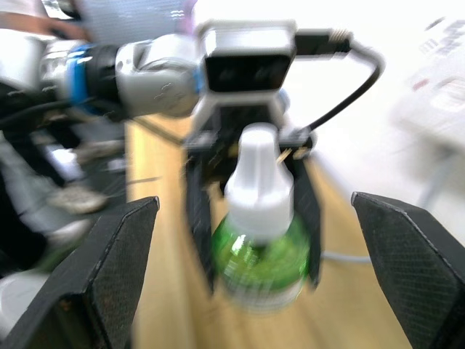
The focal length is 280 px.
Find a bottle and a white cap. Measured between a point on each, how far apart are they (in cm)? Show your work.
Bottle: pixel (260, 243), depth ≈ 11.4 cm
White cap: pixel (260, 185), depth ≈ 10.3 cm
Gap across the image ≈ 2.4 cm
Depth gap = 11.4 − 10.3 = 1.1 cm
Total distance = √(gap across the image² + depth gap²) = √(2.4² + 1.1²) = 2.6 cm
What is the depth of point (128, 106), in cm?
24.1
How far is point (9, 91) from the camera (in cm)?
22.3
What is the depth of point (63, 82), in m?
0.226
